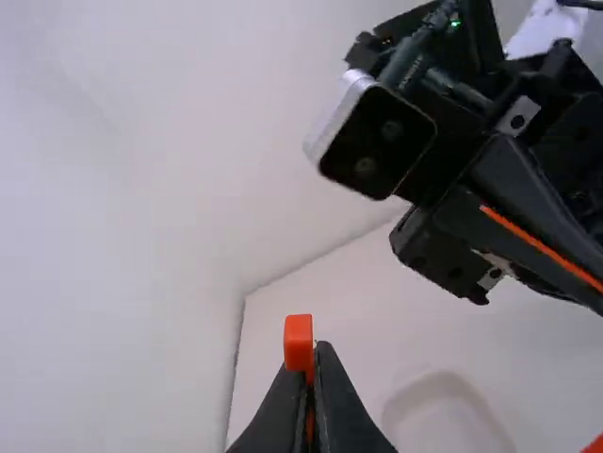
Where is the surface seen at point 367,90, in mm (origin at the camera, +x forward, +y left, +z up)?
(137, -22, 52)

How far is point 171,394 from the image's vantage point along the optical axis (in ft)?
1.96

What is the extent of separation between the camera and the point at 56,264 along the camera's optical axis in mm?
518

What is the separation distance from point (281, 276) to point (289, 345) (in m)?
0.98

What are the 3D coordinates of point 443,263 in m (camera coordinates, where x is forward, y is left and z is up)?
(0.178, -0.065, -0.016)

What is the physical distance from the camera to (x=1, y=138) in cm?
54.2

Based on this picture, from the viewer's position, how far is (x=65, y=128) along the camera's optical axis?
69.1cm

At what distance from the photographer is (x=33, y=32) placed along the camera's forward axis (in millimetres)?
757

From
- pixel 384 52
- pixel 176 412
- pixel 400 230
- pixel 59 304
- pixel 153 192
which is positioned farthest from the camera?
pixel 153 192

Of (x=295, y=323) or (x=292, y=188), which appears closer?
(x=295, y=323)

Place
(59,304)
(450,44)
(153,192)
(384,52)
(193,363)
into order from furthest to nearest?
(153,192) > (193,363) > (59,304) > (450,44) > (384,52)

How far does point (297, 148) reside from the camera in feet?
2.95

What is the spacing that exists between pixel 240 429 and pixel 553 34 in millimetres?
686

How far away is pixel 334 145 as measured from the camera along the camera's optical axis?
145mm

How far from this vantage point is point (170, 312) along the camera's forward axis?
2.314ft

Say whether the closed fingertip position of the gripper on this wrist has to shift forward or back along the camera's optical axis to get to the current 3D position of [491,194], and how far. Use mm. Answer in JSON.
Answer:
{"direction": "forward", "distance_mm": 48}

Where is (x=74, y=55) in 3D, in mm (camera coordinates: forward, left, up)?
(784, 506, 376)

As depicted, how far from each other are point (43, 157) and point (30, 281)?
0.24 metres

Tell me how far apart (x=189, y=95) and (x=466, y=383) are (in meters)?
0.78

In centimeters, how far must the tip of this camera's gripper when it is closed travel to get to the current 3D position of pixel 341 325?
66.7

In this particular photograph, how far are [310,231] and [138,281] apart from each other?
46.0cm

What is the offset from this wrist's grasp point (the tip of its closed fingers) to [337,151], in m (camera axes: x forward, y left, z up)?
(0.052, -0.011, 0.066)

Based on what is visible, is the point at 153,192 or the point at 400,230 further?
the point at 153,192

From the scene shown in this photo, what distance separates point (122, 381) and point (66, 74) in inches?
26.38

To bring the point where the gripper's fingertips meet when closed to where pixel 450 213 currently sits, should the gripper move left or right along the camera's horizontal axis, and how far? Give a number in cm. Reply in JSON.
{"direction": "right", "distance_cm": 5.9}

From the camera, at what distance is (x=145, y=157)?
882 millimetres

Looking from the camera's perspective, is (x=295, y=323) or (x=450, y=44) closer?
(x=295, y=323)
